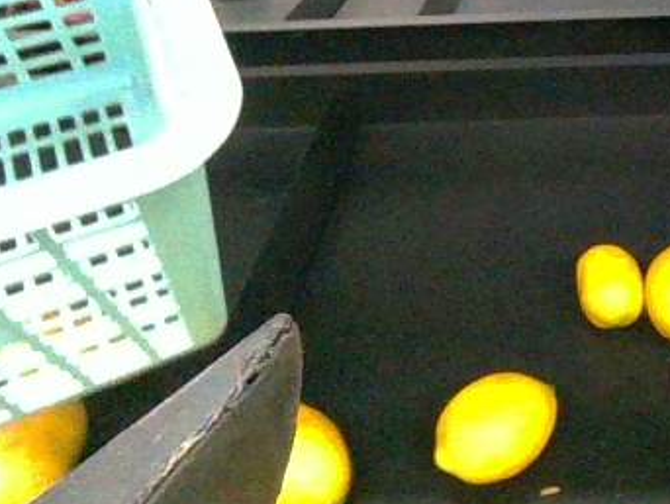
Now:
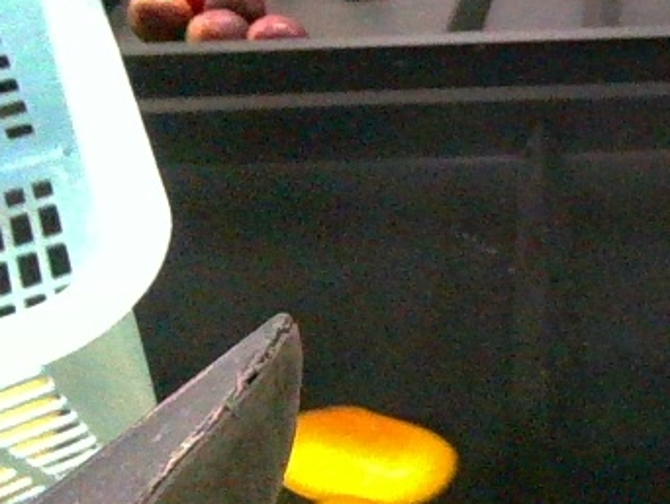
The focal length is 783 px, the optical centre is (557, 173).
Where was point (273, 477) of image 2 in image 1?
on the gripper
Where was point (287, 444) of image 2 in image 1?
on the gripper
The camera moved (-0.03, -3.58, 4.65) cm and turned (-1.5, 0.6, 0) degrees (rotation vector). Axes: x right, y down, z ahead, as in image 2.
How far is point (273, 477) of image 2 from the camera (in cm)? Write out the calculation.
In image 1: it moves with the camera, so can't triangulate
Depth ≈ 9.0 cm
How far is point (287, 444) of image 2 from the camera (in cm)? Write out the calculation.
In image 1: it moves with the camera, so can't triangulate
Depth ≈ 9.4 cm
